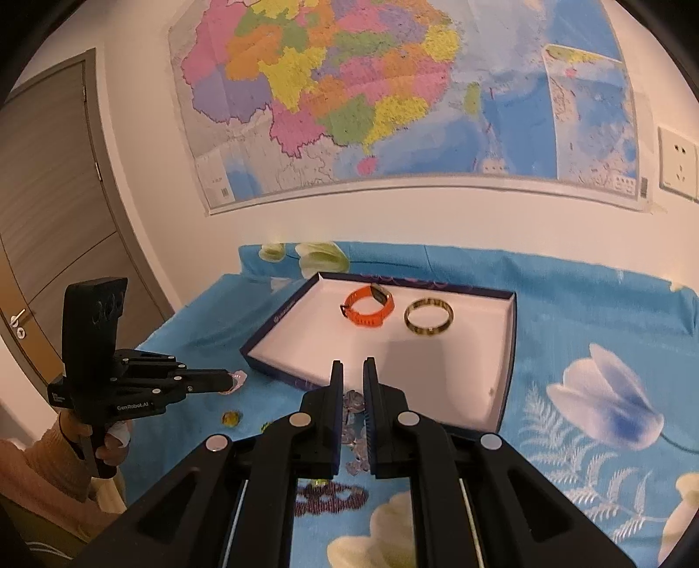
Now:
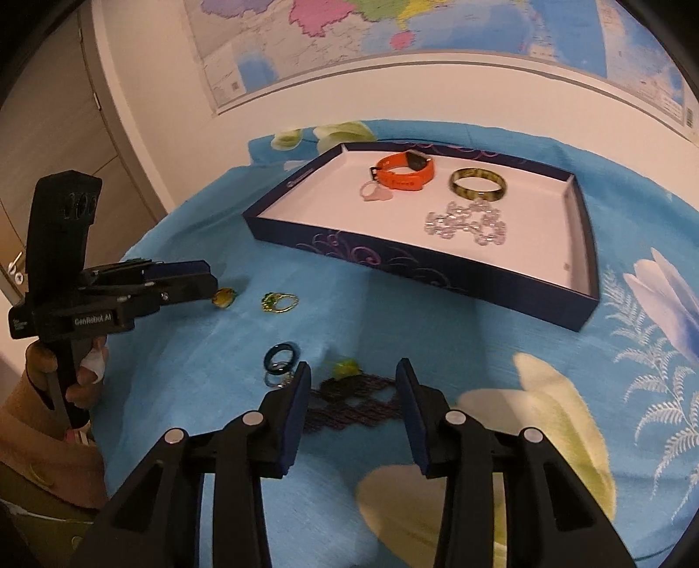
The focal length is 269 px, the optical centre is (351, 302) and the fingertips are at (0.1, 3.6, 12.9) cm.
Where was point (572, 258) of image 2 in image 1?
[498, 382]
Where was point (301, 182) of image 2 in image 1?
[285, 316]
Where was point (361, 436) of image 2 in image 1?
[330, 518]
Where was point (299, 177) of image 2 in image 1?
[282, 311]
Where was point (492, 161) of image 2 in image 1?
[443, 289]
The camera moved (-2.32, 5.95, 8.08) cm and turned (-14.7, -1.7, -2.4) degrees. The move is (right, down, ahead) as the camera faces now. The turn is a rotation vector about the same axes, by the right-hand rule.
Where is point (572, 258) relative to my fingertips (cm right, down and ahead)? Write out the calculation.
Match in image 1: (498, 382)
Lens distortion: too large to triangulate
Estimated depth: about 15.4 cm
Right of the camera: about 17.2 cm
Down from the camera: about -3.4 cm
From the fingertips = (right, down, depth) - fingertips = (17.2, -3.4, 15.4) - (0.1, 3.6, 12.9) = (17.1, -7.0, 2.5) cm
Between the fingers? no
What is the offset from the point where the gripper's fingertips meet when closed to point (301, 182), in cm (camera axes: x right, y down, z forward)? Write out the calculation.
Match in image 1: (285, 316)
Lens distortion: too large to triangulate
Estimated depth: about 28.9 cm
Right of the camera: about -5.8 cm
Down from the camera: about -14.0 cm
From the fingertips = (right, down, depth) - fingertips = (-5.8, -14.0, 28.9) - (0.1, 3.6, 12.9) = (-5.9, -17.6, 16.0) cm
Between the fingers? no
